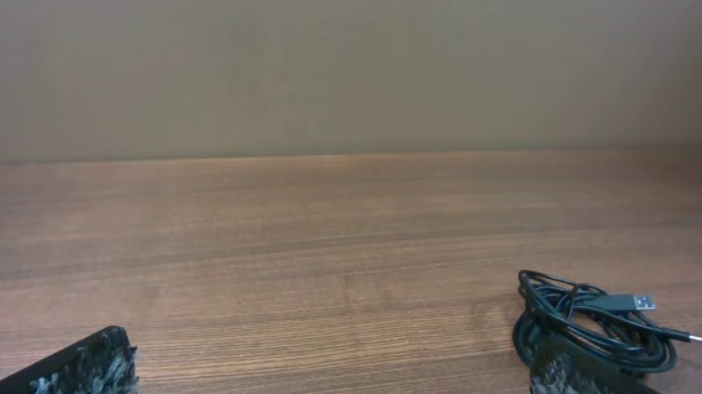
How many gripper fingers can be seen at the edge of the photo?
Two gripper fingers can be seen.

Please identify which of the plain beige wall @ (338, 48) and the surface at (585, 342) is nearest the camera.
the surface at (585, 342)

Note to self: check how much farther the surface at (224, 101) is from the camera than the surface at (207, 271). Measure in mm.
roughly 198 mm

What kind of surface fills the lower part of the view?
It is a brown surface with a wood grain.

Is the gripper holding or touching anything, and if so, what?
Possibly touching the coiled cable

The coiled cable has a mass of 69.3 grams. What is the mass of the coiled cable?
The coiled cable has a mass of 69.3 grams.

